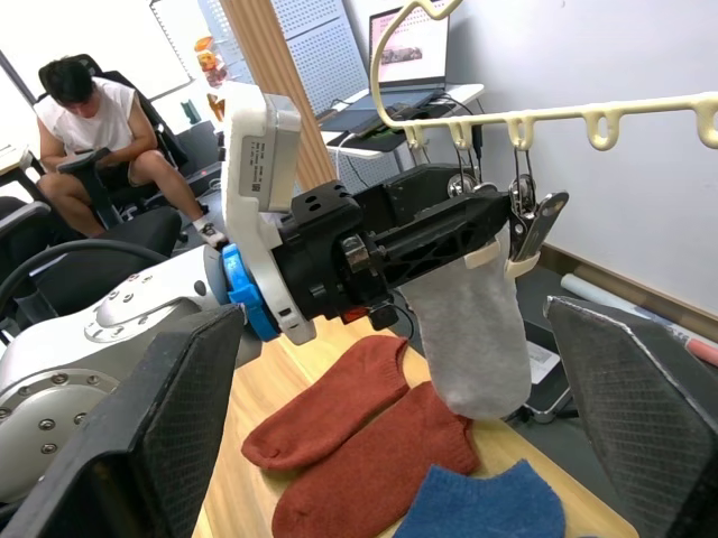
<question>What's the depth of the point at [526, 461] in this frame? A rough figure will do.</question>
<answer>around 0.33 meters</answer>
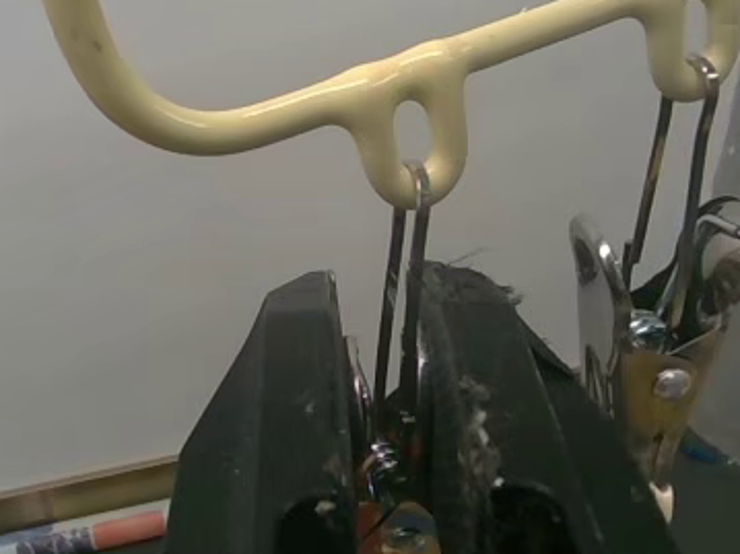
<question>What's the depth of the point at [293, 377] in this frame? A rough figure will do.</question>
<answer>around 0.08 meters</answer>
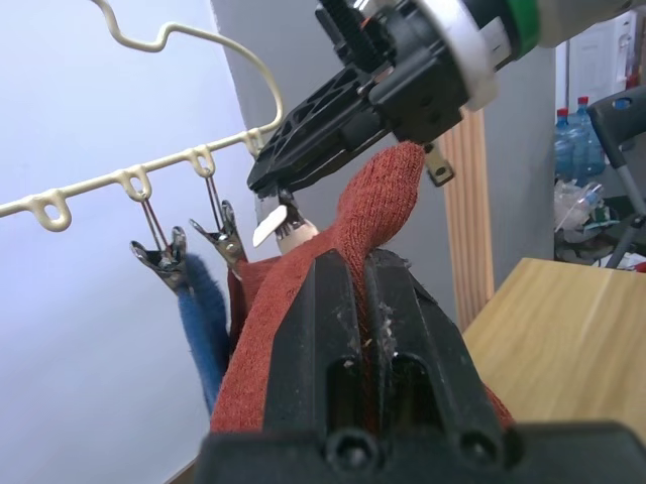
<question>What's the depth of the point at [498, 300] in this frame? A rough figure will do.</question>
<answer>around 0.43 meters</answer>
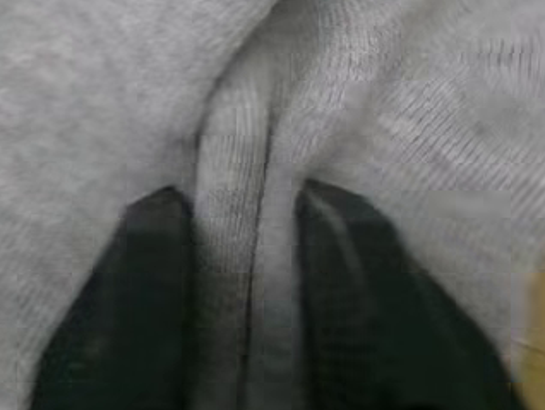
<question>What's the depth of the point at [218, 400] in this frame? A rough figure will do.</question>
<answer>around 0.09 meters</answer>
